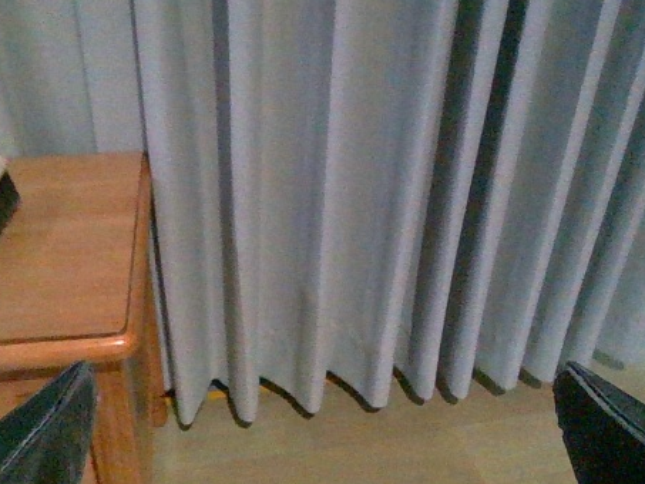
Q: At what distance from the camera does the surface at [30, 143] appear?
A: 74.3cm
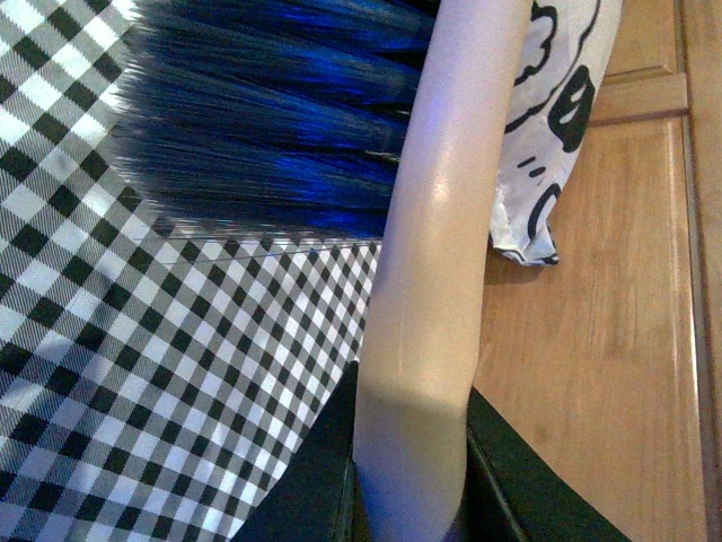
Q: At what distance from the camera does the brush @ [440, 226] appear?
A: 7.4cm
